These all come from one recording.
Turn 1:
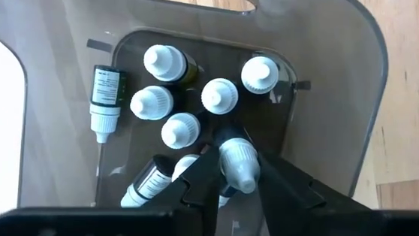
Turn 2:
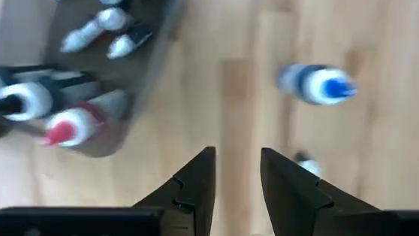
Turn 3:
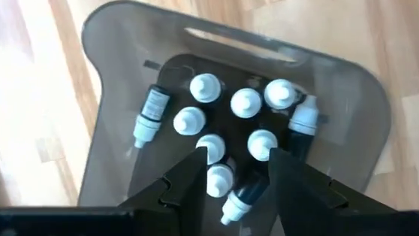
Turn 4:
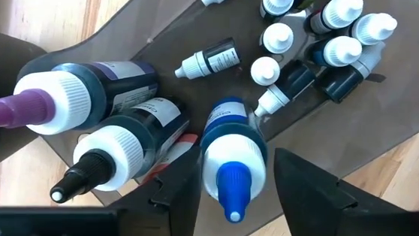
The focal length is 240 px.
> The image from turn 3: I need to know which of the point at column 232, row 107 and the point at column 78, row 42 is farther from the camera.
the point at column 78, row 42
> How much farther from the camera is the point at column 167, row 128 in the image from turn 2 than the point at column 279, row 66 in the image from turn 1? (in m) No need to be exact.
0.14m
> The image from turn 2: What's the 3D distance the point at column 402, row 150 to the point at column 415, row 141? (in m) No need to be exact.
about 0.02m
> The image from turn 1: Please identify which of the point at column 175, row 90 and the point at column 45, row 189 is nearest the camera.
the point at column 175, row 90
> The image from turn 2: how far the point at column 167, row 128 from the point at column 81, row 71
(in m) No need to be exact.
about 0.11m
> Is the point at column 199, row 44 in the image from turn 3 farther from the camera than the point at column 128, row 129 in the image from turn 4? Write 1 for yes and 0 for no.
1
